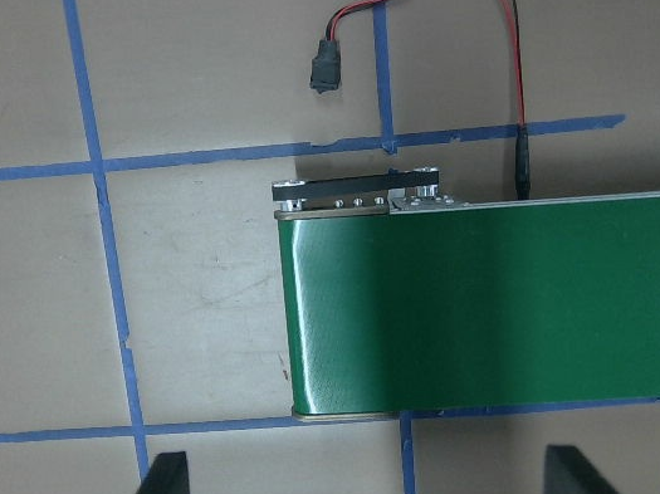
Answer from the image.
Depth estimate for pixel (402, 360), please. Roughly 42.7 cm.
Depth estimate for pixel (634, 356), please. Roughly 42.5 cm.
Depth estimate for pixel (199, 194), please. Roughly 48.0 cm.
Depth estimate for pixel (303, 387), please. Roughly 43.5 cm.
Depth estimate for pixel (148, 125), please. Roughly 46.9 cm.
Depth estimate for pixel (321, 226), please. Roughly 41.0 cm.
